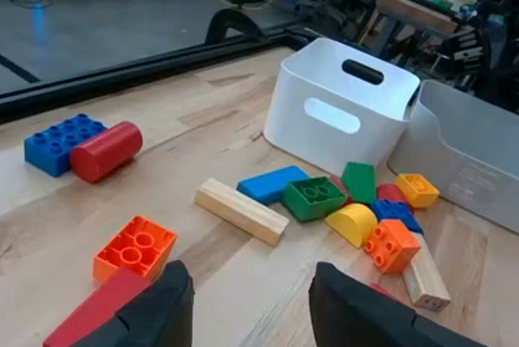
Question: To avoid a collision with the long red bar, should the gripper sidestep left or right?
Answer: right

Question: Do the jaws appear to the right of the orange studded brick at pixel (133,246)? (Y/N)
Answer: Y.

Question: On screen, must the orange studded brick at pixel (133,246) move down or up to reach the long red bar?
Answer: down

